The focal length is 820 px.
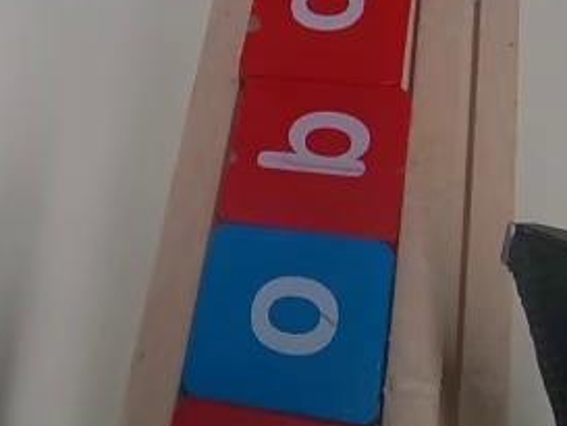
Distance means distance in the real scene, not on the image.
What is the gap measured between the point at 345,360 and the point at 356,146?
3.5cm

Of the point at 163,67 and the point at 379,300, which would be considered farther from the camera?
the point at 163,67

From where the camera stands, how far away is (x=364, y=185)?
12.9 centimetres

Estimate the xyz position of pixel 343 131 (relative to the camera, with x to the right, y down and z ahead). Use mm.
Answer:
(9, -13, 135)

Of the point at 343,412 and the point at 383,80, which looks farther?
the point at 383,80

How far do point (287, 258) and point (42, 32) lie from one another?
89mm

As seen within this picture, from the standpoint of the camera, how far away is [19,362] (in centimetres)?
14.6

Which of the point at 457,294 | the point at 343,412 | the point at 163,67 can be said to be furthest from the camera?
the point at 163,67

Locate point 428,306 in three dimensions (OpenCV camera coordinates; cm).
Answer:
(2.3, 1.5, 13.7)

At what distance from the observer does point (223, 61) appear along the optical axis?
0.16m

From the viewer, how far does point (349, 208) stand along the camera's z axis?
12.8cm

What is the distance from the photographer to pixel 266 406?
0.12 m

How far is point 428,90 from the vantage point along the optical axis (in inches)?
6.18

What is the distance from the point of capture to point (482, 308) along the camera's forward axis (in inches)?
5.47

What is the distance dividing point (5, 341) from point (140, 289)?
0.088ft

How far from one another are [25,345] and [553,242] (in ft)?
0.31

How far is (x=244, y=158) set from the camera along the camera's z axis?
0.13 metres

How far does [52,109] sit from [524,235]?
10.2cm

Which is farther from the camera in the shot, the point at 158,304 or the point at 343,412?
the point at 158,304

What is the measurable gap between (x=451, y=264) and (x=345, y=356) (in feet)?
0.11

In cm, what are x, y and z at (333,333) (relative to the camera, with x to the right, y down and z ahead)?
(0.7, 1.7, 11.9)

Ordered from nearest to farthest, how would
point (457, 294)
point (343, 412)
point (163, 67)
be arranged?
point (343, 412) → point (457, 294) → point (163, 67)

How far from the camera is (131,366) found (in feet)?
0.46
